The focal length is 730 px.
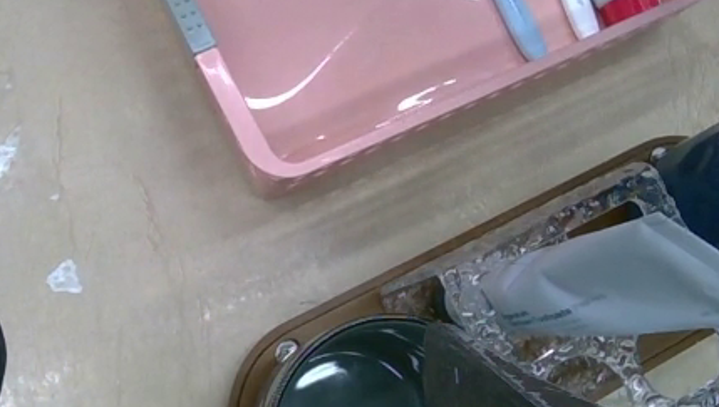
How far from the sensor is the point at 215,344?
35.4cm

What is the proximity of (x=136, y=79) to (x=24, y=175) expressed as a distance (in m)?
0.077

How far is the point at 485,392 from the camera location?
11.3 cm

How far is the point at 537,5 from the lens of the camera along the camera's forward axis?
1.438 feet

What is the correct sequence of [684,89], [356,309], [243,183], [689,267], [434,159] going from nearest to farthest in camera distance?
[689,267] < [356,309] < [243,183] < [434,159] < [684,89]

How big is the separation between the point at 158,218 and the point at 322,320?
3.88 inches

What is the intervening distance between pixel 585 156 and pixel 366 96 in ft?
0.423

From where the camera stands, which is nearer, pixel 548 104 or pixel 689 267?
pixel 689 267

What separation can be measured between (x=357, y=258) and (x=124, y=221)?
0.122m

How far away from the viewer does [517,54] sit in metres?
0.428

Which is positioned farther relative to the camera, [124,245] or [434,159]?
[434,159]

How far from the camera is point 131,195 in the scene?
1.179 ft

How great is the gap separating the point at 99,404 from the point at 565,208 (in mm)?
228

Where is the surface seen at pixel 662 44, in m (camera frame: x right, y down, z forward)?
(0.175, -0.093, 0.457)

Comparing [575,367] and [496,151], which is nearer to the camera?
[575,367]

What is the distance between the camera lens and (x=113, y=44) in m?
0.374

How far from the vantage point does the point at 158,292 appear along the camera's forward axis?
0.352m

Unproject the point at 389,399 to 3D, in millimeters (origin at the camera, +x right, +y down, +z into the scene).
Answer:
(12, 89, 331)

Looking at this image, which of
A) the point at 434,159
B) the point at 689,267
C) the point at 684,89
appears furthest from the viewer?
the point at 684,89

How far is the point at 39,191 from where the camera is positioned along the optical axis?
1.140 feet

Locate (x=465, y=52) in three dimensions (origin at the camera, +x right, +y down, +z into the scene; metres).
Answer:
(0.057, -0.085, 0.421)

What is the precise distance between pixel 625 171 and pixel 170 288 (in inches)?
8.37

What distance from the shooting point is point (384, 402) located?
1.085 feet
